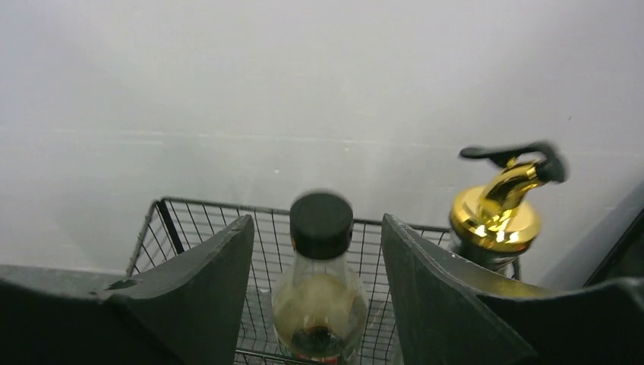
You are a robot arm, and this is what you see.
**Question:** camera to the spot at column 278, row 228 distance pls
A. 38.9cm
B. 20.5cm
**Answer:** A.

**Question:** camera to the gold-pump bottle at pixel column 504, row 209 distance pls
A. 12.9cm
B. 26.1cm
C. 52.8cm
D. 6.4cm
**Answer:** A.

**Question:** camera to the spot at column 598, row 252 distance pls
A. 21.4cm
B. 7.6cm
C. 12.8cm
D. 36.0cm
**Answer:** D.

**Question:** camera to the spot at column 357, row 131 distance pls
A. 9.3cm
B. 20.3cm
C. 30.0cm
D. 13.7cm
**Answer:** C.

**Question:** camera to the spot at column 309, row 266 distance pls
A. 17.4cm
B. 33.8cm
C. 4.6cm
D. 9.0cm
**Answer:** A.

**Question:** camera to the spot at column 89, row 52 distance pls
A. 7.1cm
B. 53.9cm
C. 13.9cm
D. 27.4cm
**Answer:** D.

